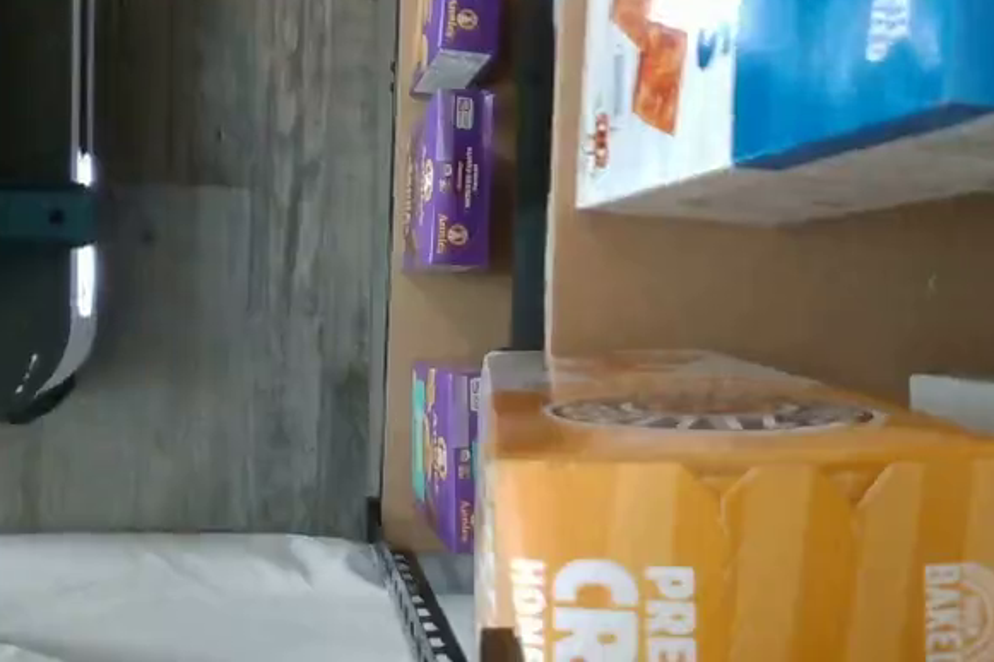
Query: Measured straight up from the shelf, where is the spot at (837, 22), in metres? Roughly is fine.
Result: 0.18
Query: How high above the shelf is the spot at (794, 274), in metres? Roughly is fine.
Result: 0.00
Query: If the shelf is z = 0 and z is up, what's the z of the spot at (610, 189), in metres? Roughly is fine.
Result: 0.04
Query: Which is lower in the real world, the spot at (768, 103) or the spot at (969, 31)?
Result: spot at (768, 103)
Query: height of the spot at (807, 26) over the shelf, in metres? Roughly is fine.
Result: 0.16
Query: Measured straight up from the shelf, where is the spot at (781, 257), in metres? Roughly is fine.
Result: 0.00
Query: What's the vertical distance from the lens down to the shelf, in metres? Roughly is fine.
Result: 0.35
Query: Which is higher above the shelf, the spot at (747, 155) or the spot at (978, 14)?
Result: spot at (978, 14)
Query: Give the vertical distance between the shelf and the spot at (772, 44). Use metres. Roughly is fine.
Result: 0.15
